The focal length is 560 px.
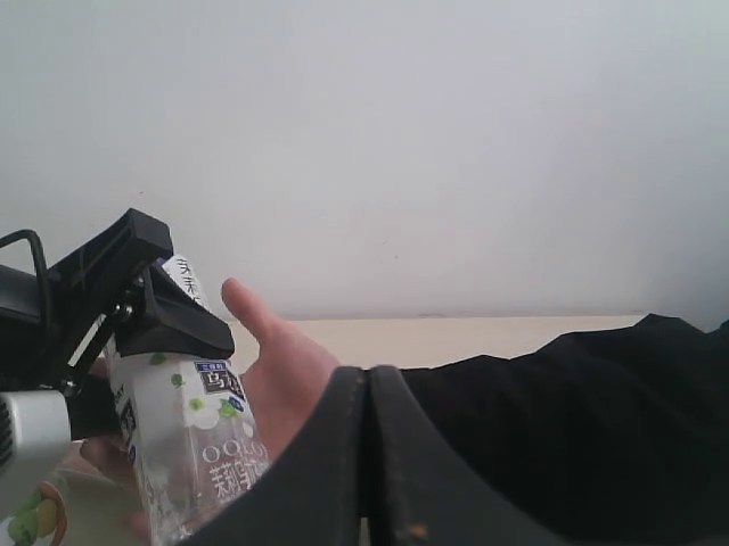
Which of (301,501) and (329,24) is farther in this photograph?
(329,24)

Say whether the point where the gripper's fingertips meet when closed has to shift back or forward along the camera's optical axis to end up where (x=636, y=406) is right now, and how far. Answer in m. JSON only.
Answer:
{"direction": "forward", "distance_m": 0.151}

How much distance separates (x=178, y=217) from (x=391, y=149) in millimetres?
252

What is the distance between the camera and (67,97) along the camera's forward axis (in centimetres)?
57.6

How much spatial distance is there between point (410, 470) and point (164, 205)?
604 mm

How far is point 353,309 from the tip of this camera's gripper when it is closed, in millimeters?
580

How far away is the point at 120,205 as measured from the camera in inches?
24.78

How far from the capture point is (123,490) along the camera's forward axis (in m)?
0.423

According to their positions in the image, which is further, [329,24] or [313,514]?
[329,24]

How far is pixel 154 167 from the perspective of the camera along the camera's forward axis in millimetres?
612

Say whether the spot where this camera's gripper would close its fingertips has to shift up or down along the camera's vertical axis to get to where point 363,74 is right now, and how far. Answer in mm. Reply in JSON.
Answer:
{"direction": "up", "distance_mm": 213}

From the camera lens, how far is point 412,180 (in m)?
0.627

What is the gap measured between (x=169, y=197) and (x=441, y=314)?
35.3 centimetres

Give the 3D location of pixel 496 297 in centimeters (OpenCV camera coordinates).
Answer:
(16.5, 5.9, 69.8)

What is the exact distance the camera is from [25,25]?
0.544 m

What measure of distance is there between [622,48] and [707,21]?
8.5cm

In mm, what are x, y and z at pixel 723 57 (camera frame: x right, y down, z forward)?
(371, -198, 581)

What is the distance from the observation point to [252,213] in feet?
2.093

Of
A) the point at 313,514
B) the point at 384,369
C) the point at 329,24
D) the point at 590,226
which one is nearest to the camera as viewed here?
the point at 313,514

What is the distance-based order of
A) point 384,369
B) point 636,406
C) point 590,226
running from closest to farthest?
point 384,369
point 636,406
point 590,226

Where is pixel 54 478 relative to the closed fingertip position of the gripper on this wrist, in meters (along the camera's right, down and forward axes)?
(-0.237, 0.141, 0.312)

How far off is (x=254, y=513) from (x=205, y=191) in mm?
590

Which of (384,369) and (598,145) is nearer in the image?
(384,369)

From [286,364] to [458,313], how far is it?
1.355ft

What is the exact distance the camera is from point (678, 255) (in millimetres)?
682

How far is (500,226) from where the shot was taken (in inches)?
25.85

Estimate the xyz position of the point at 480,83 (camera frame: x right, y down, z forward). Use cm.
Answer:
(12.1, -17.2, 58.3)
